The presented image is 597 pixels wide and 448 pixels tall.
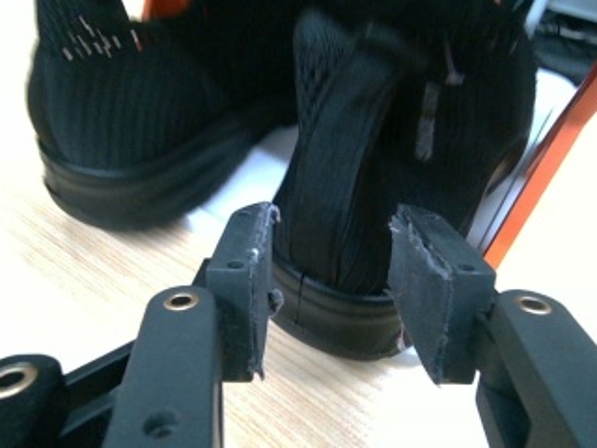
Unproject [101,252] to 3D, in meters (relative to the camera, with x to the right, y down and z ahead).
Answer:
(-0.107, 0.016, 0.221)

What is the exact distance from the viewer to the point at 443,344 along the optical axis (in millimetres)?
80

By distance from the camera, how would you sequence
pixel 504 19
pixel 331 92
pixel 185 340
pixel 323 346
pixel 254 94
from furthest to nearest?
pixel 254 94
pixel 504 19
pixel 323 346
pixel 331 92
pixel 185 340

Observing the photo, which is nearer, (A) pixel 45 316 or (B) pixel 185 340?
(B) pixel 185 340

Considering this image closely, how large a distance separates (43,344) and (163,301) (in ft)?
0.519

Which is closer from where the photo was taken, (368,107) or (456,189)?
(368,107)

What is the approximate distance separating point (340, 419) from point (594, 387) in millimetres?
133

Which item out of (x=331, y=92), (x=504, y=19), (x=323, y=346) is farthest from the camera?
(x=504, y=19)

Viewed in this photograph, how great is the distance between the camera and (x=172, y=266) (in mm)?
215

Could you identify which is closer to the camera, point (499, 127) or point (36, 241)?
point (499, 127)

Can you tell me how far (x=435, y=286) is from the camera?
8.2 centimetres

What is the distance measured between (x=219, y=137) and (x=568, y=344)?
18.9 cm

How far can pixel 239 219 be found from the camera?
9.6 cm

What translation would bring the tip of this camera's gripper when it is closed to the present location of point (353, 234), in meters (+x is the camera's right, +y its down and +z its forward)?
(0.009, -0.003, 0.019)

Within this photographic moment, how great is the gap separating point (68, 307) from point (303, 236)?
13.7 cm

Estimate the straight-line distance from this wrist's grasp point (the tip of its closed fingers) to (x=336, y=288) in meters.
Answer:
0.033

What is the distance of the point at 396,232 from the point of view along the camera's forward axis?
0.380 feet

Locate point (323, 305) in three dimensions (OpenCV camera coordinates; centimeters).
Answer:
(0.9, 2.9, 14.5)

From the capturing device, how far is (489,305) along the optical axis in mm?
76

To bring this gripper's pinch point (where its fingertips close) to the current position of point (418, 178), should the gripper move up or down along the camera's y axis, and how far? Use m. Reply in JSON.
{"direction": "up", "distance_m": 0.025}

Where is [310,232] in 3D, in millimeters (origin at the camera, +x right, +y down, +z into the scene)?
(4, 3, 135)

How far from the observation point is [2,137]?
27.9cm

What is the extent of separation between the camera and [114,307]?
0.201 meters

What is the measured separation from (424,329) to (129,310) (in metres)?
0.158

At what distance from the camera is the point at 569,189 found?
24.9 centimetres

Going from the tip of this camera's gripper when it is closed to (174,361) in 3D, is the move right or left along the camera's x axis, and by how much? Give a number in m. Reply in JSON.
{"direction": "left", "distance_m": 0.027}

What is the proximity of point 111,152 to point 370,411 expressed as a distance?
0.160m
